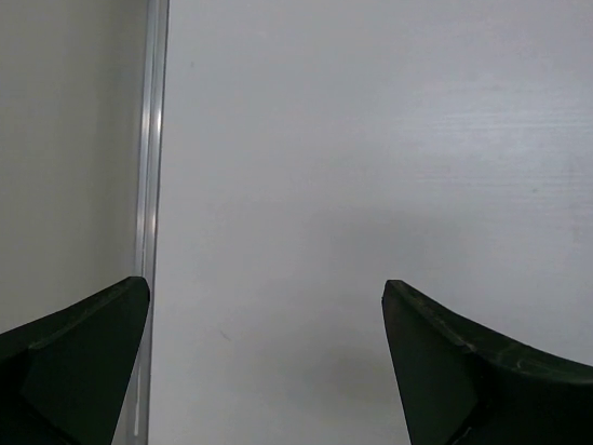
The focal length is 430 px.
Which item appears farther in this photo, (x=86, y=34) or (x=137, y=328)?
(x=86, y=34)

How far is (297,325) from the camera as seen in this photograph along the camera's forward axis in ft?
1.289

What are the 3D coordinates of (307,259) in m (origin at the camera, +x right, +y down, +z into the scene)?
(0.010, 0.034, 0.391)

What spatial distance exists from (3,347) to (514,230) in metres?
0.341

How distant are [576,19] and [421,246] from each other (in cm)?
19.9

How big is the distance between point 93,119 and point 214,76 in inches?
5.34

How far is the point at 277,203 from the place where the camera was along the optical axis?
1.316 ft

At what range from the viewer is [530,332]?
329mm

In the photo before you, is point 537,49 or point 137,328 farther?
point 537,49

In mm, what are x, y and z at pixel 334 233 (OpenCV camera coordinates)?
(33, 10, 382)

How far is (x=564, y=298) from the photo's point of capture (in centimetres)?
32.2

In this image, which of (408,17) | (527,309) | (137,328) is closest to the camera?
(137,328)

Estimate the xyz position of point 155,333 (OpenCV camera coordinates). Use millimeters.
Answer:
(-154, 120, 449)

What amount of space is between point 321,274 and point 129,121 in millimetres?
277

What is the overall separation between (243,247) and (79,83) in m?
0.232

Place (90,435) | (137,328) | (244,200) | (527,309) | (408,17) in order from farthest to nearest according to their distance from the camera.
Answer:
(244,200) > (408,17) > (527,309) > (137,328) > (90,435)

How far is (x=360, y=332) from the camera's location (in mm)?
373

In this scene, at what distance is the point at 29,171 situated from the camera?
372mm

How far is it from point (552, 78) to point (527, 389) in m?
0.336

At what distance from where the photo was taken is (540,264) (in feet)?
1.076

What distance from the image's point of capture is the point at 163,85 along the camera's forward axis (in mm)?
454

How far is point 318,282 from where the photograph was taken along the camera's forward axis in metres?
0.387
